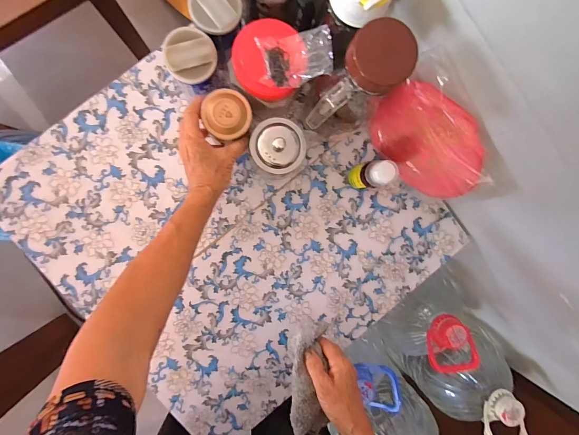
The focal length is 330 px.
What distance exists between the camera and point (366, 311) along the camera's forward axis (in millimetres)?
584

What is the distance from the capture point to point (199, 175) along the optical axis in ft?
1.292

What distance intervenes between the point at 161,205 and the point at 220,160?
18.1 cm

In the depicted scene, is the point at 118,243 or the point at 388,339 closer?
the point at 118,243

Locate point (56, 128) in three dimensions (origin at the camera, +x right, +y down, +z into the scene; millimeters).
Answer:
(-363, -138, 508)

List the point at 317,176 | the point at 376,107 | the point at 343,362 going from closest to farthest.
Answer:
1. the point at 343,362
2. the point at 376,107
3. the point at 317,176

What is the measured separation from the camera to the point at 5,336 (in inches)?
47.13

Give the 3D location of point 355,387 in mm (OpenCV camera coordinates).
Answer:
(83, 214, 413)

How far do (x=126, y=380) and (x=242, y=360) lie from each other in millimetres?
325

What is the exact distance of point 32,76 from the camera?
1.134 meters

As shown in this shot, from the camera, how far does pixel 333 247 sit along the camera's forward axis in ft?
1.873

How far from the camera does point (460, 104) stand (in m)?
0.389

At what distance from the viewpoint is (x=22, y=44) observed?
1.080 metres

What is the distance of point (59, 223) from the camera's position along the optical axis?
51.3 centimetres

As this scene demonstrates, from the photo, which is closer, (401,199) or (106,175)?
(106,175)

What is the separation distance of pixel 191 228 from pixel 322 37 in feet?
0.905

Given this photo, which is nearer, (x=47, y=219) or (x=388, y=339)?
(x=47, y=219)

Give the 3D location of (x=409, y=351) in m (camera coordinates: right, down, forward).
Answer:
(0.299, 0.332, 0.812)

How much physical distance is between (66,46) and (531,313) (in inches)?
54.53

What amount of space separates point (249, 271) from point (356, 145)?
0.283 m

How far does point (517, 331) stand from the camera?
71.9 centimetres

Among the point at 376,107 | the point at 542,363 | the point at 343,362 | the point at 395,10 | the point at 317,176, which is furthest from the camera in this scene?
the point at 542,363

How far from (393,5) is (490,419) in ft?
2.778
